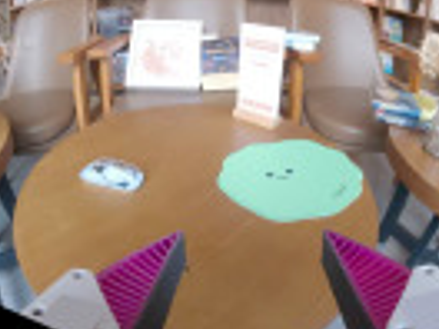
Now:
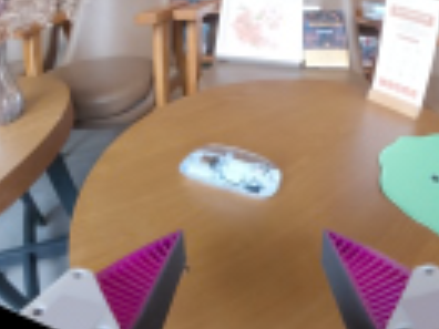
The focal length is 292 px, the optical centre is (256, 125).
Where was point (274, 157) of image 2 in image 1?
[142, 164]
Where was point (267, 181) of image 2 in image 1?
[133, 179]
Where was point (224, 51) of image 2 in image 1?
[133, 82]
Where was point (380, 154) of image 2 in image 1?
[225, 158]
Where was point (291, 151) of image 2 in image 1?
[156, 160]
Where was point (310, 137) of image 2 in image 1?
[174, 150]
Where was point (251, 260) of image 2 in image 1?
[115, 229]
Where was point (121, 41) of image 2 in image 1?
[49, 75]
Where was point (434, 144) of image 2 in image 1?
[280, 148]
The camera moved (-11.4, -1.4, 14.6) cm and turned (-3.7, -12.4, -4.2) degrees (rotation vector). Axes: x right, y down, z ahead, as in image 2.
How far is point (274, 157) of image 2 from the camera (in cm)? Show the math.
In image 1: (142, 164)
Lens distortion: too large to triangulate
Depth ≈ 36.7 cm
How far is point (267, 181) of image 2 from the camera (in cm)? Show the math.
In image 1: (133, 179)
Lens distortion: too large to triangulate
Depth ≈ 31.3 cm
